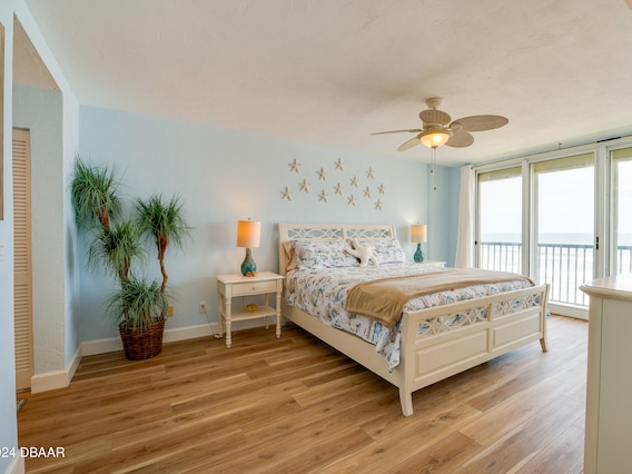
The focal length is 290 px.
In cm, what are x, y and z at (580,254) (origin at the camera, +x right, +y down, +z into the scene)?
(392, 25, 413)

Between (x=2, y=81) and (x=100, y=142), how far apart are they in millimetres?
1904

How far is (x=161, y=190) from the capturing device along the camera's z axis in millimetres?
3323

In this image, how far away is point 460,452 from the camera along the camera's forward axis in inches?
63.5

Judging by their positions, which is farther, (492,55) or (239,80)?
(239,80)

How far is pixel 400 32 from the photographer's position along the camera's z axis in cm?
180

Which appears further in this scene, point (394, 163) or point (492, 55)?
point (394, 163)

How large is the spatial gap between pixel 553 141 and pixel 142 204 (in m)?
5.17

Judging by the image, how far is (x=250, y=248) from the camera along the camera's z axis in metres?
3.61

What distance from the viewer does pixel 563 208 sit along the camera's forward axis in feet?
13.3

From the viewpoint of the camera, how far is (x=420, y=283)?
2.41 metres

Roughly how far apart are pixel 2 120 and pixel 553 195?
5.64 m

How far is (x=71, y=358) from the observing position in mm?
2603

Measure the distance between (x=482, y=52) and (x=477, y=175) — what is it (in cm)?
364

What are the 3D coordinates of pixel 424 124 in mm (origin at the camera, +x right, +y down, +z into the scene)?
(961, -994, 2529)

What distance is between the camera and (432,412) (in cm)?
199

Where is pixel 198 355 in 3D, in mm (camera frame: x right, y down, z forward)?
(-1146, 1168, 2967)

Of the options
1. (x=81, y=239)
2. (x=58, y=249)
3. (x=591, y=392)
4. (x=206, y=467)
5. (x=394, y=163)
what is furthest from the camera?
(x=394, y=163)

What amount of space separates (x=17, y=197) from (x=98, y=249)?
779 millimetres

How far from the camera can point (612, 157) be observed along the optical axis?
3.57 meters

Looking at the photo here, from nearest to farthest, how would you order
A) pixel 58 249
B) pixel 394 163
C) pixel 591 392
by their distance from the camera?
pixel 591 392 < pixel 58 249 < pixel 394 163

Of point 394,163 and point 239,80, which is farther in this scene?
point 394,163

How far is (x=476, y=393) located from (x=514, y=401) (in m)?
0.25
